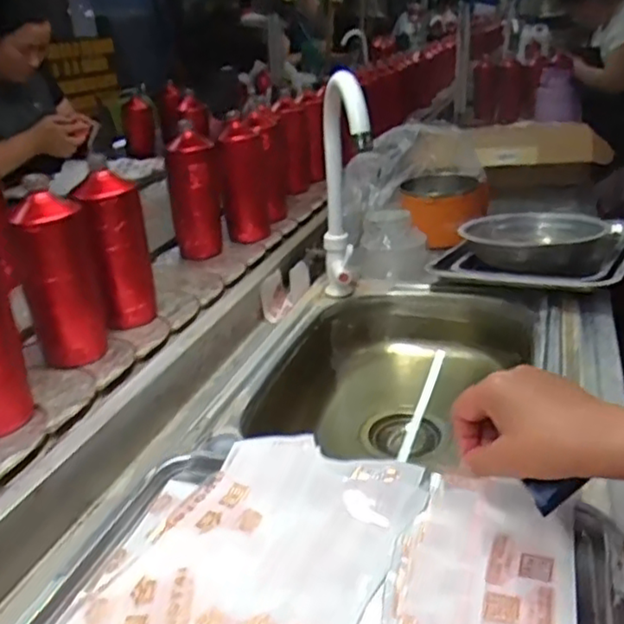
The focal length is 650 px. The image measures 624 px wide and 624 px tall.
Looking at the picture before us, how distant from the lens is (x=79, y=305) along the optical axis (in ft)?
2.485

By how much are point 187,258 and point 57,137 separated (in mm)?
926

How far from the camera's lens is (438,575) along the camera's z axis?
45.9 centimetres

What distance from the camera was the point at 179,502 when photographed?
0.553 metres

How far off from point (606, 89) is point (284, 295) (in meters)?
2.165

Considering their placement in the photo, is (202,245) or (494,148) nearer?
(202,245)

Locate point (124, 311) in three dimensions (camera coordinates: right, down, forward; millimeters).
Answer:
(-241, -1, 837)

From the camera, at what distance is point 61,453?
58.9 cm

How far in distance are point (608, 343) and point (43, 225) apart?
644 mm

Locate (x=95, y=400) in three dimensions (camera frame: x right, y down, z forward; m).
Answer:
(-0.230, 0.094, 0.690)

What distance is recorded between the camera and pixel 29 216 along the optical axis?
2.302ft

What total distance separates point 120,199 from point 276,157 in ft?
1.661

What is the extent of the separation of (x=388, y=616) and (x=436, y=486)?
11.6 cm

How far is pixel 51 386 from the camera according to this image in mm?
721

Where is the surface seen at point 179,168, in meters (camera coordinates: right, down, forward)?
(-0.210, -0.228, 1.029)

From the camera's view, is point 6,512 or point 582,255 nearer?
point 6,512

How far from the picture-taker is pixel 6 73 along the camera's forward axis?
179.2cm

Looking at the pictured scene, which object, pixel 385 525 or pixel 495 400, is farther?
pixel 385 525

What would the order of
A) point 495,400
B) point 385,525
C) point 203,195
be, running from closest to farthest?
point 495,400 → point 385,525 → point 203,195

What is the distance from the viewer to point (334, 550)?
0.493 m

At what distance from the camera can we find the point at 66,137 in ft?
5.799

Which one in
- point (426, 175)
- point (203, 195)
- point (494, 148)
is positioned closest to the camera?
point (203, 195)

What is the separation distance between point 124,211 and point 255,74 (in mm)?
1889
